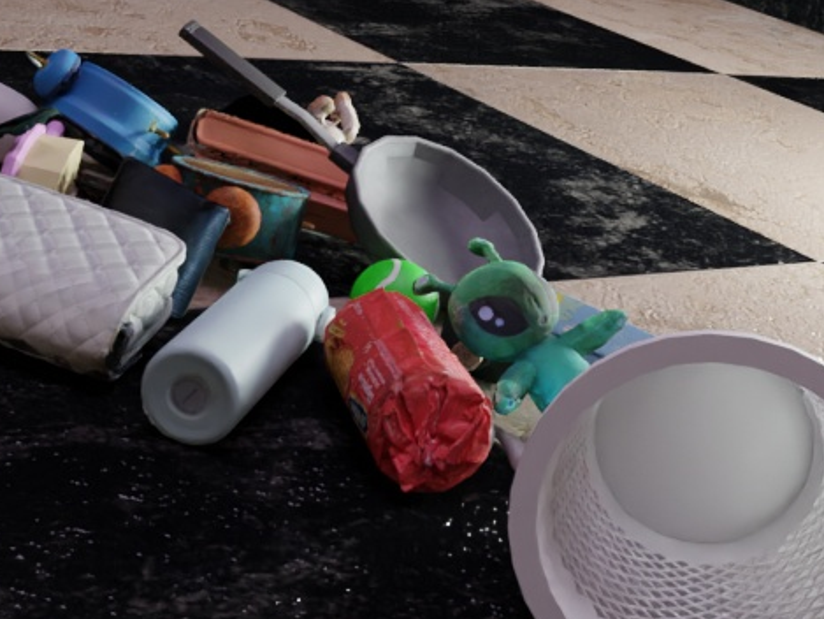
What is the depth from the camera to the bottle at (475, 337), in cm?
116.9
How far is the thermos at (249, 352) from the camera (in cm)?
105.5
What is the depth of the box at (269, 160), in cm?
136.3
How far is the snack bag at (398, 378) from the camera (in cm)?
102.4
